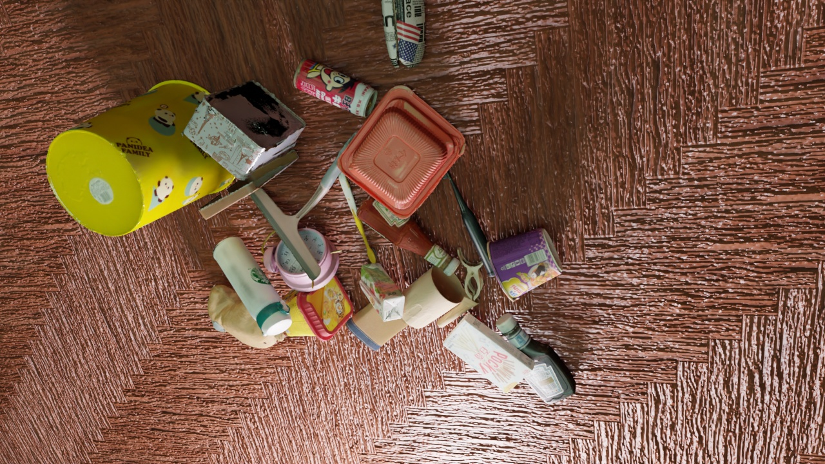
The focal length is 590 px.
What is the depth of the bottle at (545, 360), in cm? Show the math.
Edge pixels: (502, 315), (566, 398)
Actual size across the view ~ 19.8 cm
Size in the image = sqrt((566 - 502)**2 + (398 - 315)**2) = 105 px
Depth = focal length * actual size / size in the image = 590 * 19.8 / 105 = 111.3 cm
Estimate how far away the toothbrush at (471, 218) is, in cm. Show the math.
Edge pixels: (446, 174), (494, 275)
Actual size across the view ~ 19.7 cm
Size in the image = sqrt((494 - 446)**2 + (275 - 174)**2) = 112 px
Depth = focal length * actual size / size in the image = 590 * 19.7 / 112 = 103.8 cm
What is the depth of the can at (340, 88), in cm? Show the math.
Edge pixels: (296, 70), (374, 105)
Actual size across the view ~ 14.4 cm
Size in the image = sqrt((374 - 296)**2 + (105 - 70)**2) = 85 px
Depth = focal length * actual size / size in the image = 590 * 14.4 / 85 = 100.0 cm
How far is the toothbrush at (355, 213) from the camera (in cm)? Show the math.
Edge pixels: (340, 173), (373, 263)
Actual size across the view ~ 18.0 cm
Size in the image = sqrt((373 - 340)**2 + (263 - 173)**2) = 96 px
Depth = focal length * actual size / size in the image = 590 * 18.0 / 96 = 110.6 cm
